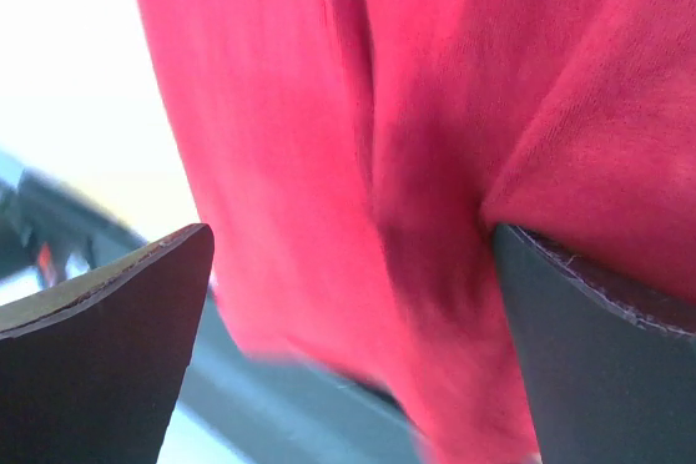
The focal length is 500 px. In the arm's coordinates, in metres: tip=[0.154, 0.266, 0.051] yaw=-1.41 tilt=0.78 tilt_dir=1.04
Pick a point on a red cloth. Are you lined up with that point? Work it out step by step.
Red cloth: pixel (409, 59)
Spot straight below the gripper: (385, 210)
Offset right in the picture: about 0.009 m
Offset up in the picture: about 0.049 m
Picture right, in the arm's axes = (cos(yaw), sin(yaw)) = (cos(-1.41), sin(-1.41)) = (0.160, -0.987)
Picture up, in the arm's axes = (-sin(yaw), cos(yaw)) = (0.987, 0.160)
Move = offset right * picture right + offset up * picture up = 0.009 * (0.160, -0.987) + 0.049 * (0.987, 0.160) = (0.050, -0.001) m
Goal = tip + move = (0.154, 0.266) + (0.050, -0.001) = (0.204, 0.265) m
Distance to move = sqrt(0.050^2 + (-0.001)^2) = 0.050 m
Lined up (within 0.02 m)? 0.050 >= 0.02, so no
